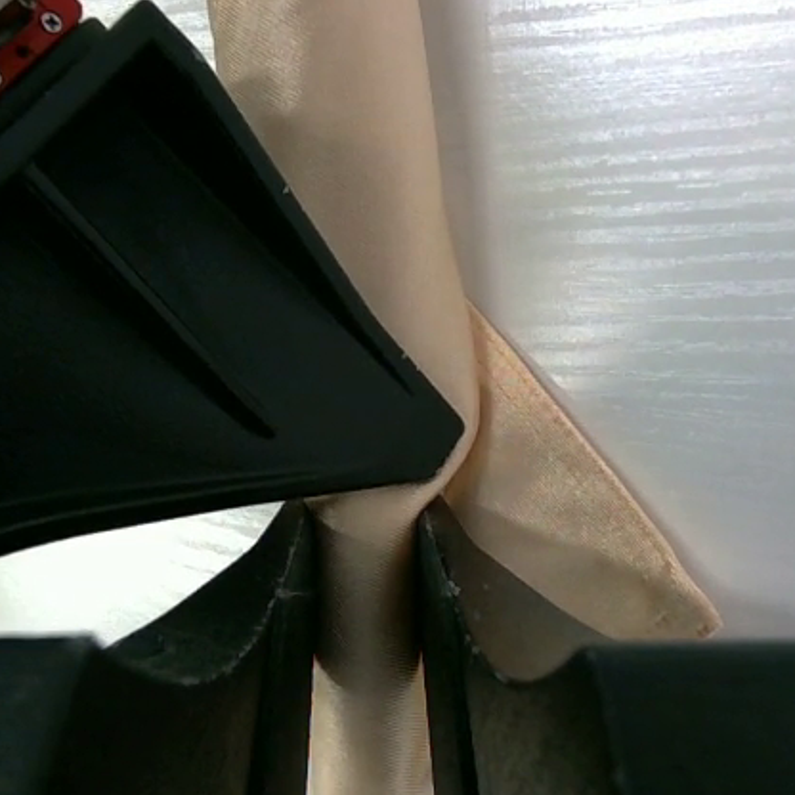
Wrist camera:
side offset the cloth @ column 318, row 27 (millimeters; use signs: + is right): -8
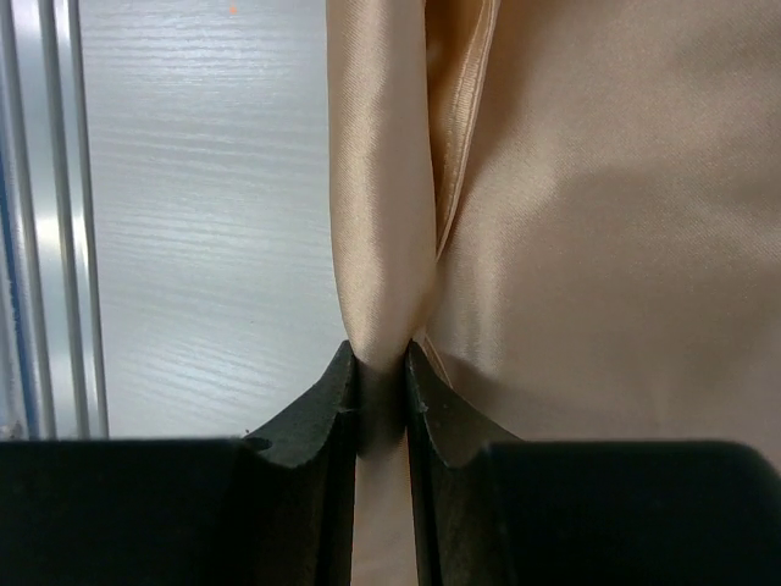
side offset the cloth @ column 557, row 167 (millimeters; count right as positive): 46
